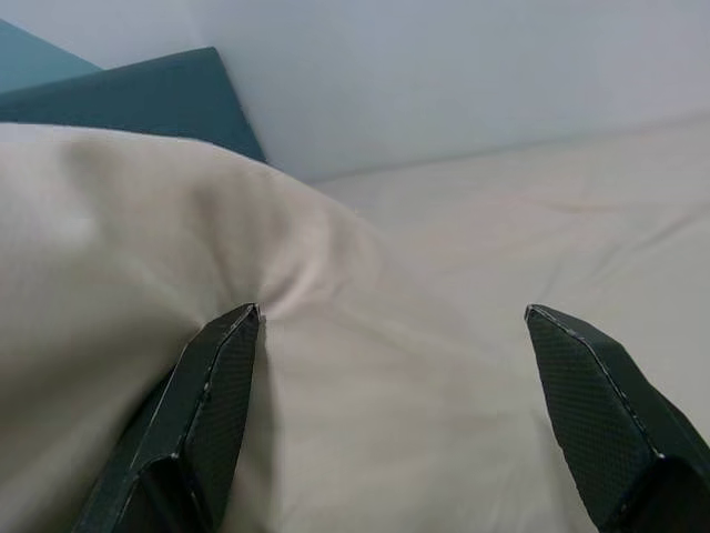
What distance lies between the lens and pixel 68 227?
0.267 feet

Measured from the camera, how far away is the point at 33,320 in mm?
73

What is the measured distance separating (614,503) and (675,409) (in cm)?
1.8

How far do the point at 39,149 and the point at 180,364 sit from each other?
57 mm

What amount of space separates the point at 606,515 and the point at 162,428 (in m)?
0.074

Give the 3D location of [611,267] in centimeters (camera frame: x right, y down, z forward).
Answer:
(29.0, 0.8, 50.6)

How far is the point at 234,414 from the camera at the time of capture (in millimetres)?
85

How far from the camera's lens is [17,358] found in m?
0.071

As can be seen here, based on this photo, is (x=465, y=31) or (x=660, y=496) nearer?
(x=660, y=496)

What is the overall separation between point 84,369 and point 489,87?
905 millimetres

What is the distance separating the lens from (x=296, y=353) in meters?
0.130

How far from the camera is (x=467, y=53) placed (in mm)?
844

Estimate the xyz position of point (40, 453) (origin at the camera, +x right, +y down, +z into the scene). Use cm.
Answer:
(-4.8, 3.0, 7.0)

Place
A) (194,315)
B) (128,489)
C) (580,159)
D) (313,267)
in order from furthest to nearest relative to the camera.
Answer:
(580,159) > (313,267) > (194,315) > (128,489)

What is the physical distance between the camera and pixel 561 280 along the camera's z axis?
51.6 centimetres

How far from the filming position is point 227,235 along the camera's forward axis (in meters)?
0.125

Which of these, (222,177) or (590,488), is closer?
(590,488)

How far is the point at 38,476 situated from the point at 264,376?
62 millimetres

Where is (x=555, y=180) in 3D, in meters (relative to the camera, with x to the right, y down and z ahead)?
(0.351, -0.138, 0.785)

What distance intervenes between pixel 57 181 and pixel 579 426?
0.365 ft

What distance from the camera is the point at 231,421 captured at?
0.083 meters

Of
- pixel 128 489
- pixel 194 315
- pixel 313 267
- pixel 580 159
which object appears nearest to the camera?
pixel 128 489

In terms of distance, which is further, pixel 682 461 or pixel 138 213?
pixel 138 213
